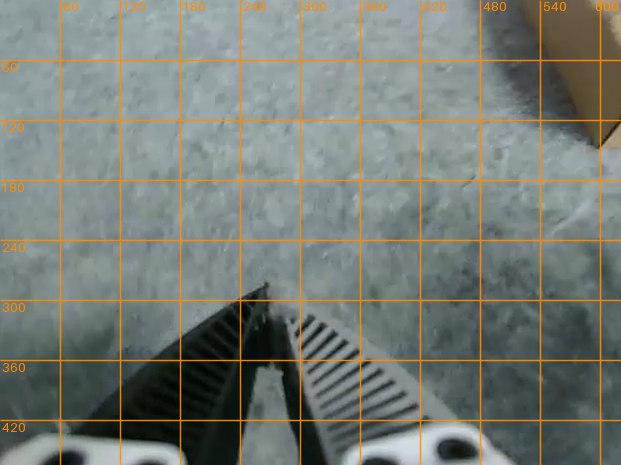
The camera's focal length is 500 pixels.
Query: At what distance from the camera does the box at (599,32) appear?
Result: approximately 0.245 m
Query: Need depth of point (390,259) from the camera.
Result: approximately 0.231 m
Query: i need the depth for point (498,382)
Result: approximately 0.204 m
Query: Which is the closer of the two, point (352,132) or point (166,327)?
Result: point (166,327)
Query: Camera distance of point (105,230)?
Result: approximately 0.240 m
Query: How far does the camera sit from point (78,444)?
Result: approximately 0.074 m
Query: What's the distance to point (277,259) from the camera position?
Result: approximately 0.231 m
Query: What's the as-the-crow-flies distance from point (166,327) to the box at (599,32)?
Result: approximately 0.247 m
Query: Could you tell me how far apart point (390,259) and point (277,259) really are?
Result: approximately 0.052 m
